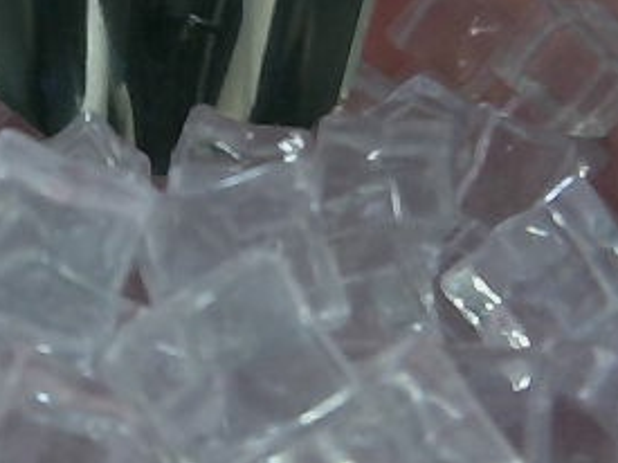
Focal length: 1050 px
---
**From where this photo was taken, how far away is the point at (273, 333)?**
13.5cm

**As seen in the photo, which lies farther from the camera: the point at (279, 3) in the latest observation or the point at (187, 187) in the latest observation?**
the point at (279, 3) in the latest observation

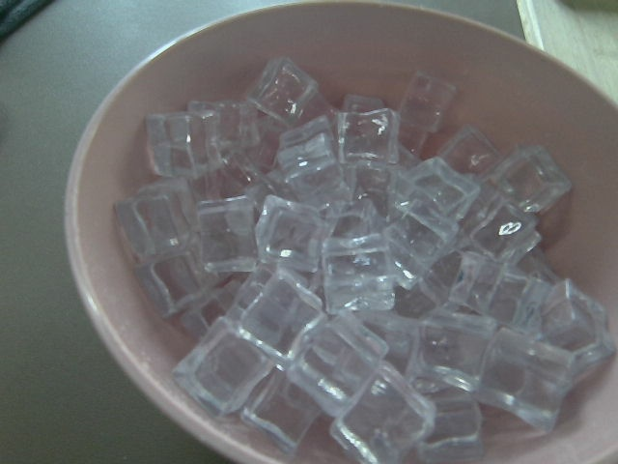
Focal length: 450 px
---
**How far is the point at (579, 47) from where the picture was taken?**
34.6cm

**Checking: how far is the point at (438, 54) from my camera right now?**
20.6cm

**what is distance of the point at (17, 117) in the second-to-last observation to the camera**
21.6cm

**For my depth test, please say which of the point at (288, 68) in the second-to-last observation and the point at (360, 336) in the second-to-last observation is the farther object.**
the point at (288, 68) in the second-to-last observation

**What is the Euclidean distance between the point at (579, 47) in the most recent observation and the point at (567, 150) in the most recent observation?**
21.3cm

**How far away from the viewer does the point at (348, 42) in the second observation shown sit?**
20.9cm

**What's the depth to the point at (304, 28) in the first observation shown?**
21.1cm

